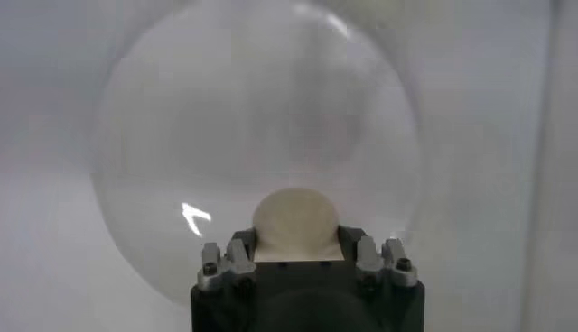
Looking at this photo, what's the depth of the bun at column 295, row 224?
[A] 6.0 centimeters
[B] 41.6 centimeters
[C] 21.8 centimeters
[D] 11.4 centimeters
Answer: C
How far does the plate at column 181, row 135 lie from the point of view of this shot?
[A] 58.3 centimeters
[B] 29.7 centimeters
[C] 15.1 centimeters
Answer: B
How far back from the lens is the surface at column 343, row 238?
[A] 37.7 centimeters
[B] 20.9 centimeters
Answer: B
Is the surface at column 390, row 282 more in the foreground than the surface at column 285, row 163?
[A] Yes
[B] No
Answer: A
The surface at column 98, row 27: more than 17 centimeters from the lens or not?
[A] Yes
[B] No
Answer: A
The surface at column 322, row 311 or the surface at column 10, row 178, farther from camera?
[A] the surface at column 10, row 178
[B] the surface at column 322, row 311
Answer: A
